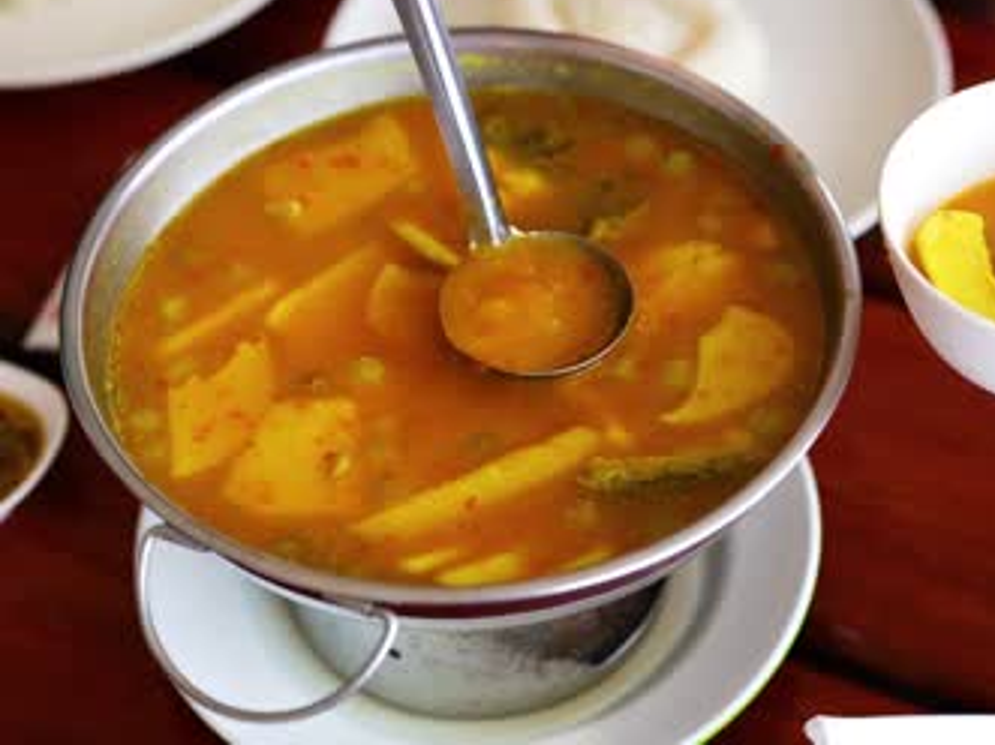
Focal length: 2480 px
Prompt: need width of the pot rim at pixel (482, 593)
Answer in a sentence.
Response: The width of the pot rim at pixel (482, 593) is 22.2 cm.

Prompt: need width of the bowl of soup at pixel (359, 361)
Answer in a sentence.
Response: The width of the bowl of soup at pixel (359, 361) is 25.5 cm.

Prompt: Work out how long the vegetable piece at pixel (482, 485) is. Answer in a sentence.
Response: The true length of the vegetable piece at pixel (482, 485), not its pixel size, is 7.9 cm.

